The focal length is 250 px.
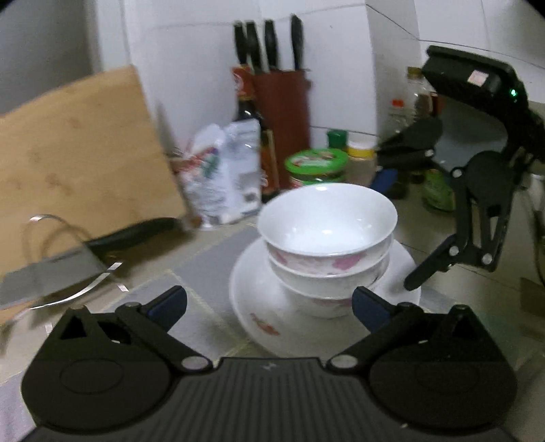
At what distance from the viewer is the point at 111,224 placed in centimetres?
29.5

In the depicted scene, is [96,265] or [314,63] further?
[314,63]

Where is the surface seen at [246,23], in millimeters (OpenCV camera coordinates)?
(-41, -380, 357)

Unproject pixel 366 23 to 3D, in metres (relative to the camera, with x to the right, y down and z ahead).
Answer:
(0.162, -0.340, 0.295)

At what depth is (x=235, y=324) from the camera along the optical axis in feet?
0.792

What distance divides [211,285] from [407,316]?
0.246 m

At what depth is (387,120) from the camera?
362 millimetres

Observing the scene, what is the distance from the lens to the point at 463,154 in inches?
5.70

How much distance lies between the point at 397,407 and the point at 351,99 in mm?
475

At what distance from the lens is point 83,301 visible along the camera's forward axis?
29.1cm

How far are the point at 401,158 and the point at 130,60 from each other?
0.513m

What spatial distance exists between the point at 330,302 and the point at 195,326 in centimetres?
14.9

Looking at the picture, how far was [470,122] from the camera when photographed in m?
0.137

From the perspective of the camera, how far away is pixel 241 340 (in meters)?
0.224

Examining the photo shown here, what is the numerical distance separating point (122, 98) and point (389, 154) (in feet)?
1.176

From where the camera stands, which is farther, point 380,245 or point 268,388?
point 380,245

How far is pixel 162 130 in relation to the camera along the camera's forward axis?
41.7 centimetres

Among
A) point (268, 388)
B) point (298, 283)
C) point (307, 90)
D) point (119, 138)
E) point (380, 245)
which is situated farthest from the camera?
point (307, 90)

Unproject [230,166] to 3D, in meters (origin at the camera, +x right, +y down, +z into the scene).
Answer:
(-0.059, -0.094, 0.382)

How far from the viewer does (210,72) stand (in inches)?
16.35

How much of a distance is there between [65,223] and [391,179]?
1.275 feet

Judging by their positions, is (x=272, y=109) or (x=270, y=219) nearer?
(x=270, y=219)

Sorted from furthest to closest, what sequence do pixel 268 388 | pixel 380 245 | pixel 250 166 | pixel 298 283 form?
pixel 250 166, pixel 298 283, pixel 380 245, pixel 268 388
